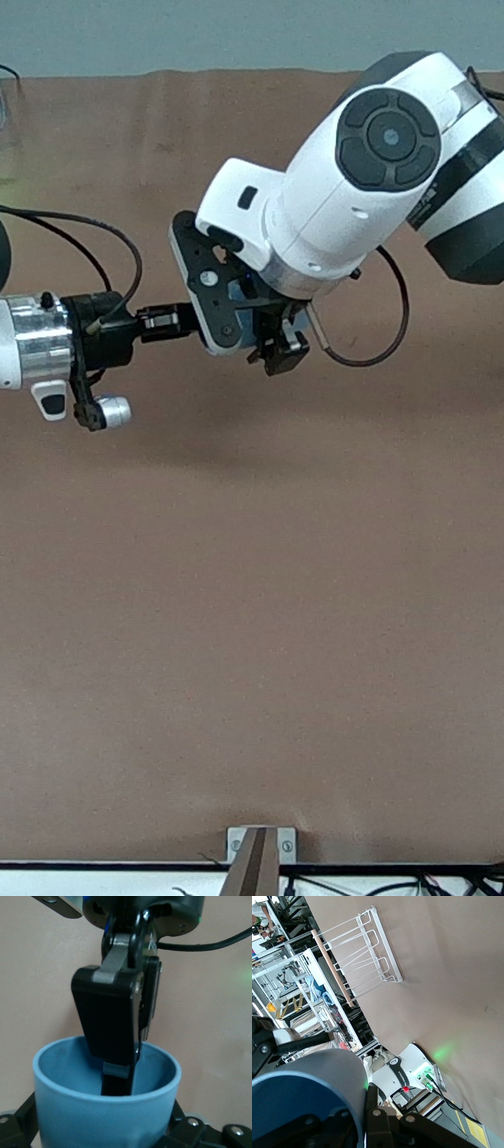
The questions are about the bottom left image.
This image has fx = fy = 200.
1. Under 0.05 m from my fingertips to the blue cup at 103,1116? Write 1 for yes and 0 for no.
0
